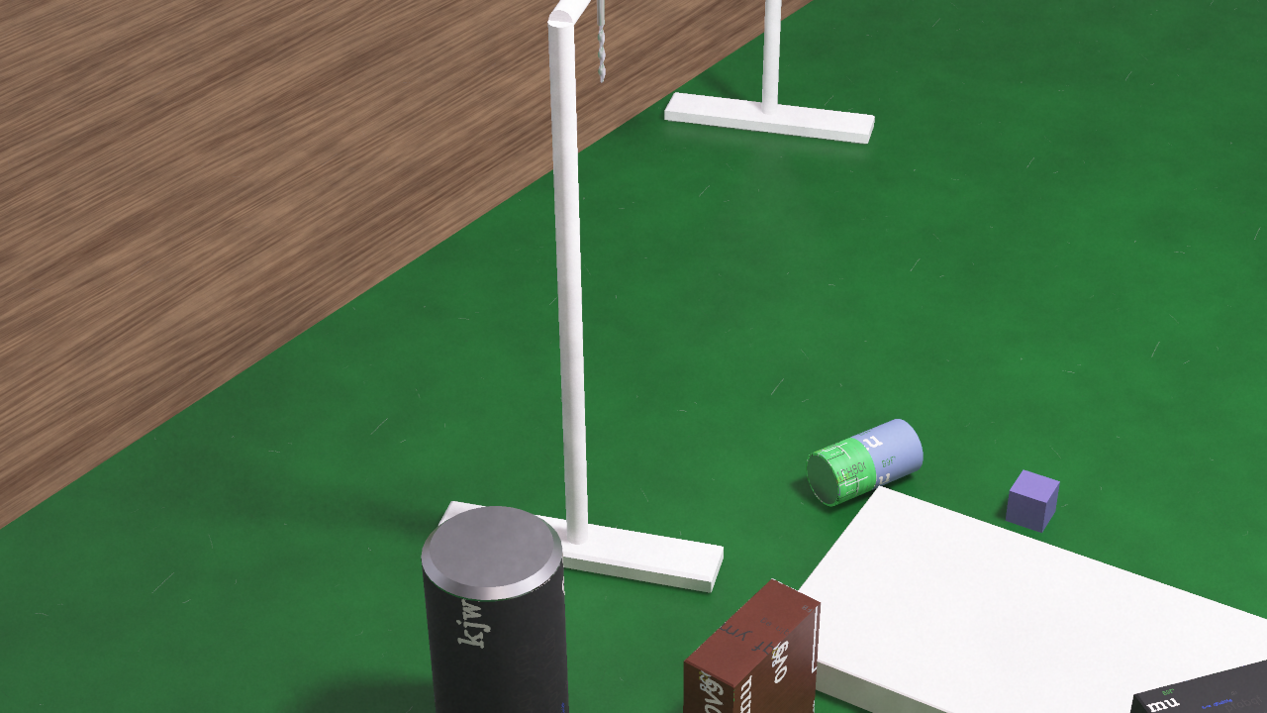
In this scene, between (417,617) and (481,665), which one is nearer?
(481,665)

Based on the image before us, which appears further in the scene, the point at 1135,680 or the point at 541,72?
the point at 541,72

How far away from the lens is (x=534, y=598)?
2.854ft

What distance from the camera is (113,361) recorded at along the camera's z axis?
90.41 inches

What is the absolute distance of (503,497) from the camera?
1.107m

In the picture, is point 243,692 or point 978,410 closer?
point 243,692

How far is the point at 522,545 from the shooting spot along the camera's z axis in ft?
2.906

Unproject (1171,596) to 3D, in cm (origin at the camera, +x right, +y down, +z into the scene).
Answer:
(28.4, 12.7, 100.1)

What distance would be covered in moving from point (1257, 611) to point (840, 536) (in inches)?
8.91

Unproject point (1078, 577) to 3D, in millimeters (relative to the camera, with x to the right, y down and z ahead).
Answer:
(237, 118, 1014)

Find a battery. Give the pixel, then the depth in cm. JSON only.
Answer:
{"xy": [864, 461], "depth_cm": 108.6}

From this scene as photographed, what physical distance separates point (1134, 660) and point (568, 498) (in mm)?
308

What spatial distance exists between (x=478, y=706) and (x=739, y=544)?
225 mm

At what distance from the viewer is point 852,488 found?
3.558 feet

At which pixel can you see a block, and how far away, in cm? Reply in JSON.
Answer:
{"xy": [1032, 501], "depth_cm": 106.9}

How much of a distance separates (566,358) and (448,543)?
0.454 ft

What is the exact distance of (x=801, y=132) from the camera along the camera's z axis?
4.790 ft

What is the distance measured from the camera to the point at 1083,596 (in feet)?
3.287

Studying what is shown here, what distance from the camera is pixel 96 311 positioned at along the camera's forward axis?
7.833 feet
